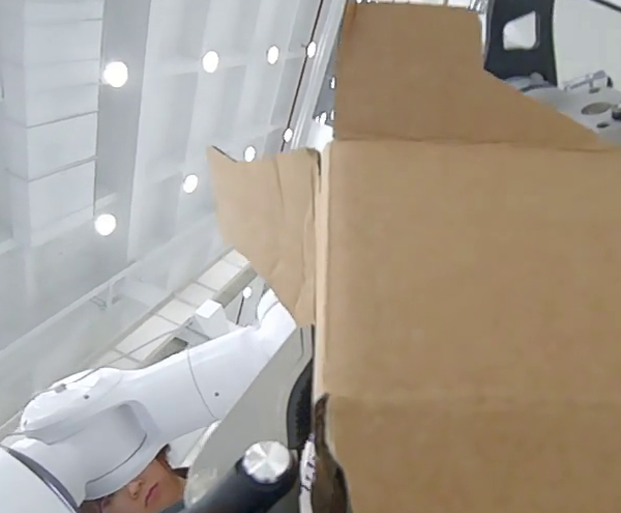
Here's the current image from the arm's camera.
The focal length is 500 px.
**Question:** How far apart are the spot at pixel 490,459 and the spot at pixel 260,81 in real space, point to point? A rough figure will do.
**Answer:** 653 cm

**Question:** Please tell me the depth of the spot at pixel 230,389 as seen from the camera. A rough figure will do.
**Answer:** 54 cm

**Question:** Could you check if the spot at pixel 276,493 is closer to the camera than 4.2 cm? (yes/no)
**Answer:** no

